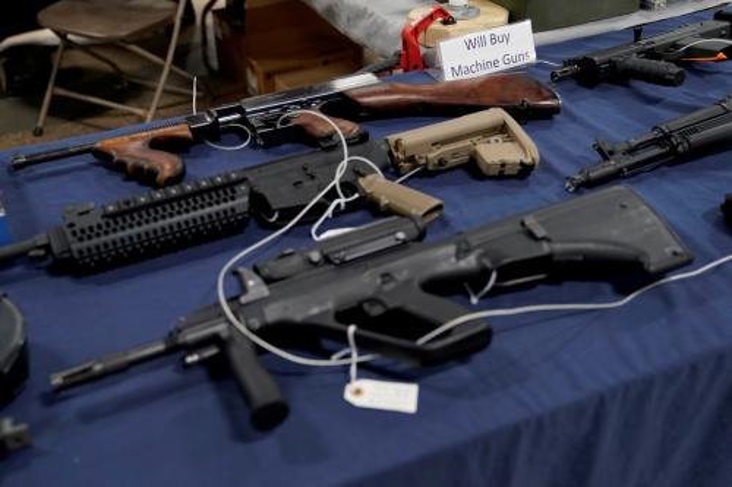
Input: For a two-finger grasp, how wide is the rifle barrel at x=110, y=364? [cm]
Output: 1.9 cm
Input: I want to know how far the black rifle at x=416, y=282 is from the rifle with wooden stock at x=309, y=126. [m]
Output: 0.409 m
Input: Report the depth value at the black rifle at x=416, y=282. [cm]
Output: 124.0 cm
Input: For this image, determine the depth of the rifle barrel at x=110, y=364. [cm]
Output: 115.9 cm
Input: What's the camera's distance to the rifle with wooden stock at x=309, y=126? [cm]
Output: 156.4 cm
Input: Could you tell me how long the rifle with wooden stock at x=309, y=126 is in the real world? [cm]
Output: 79.5 cm
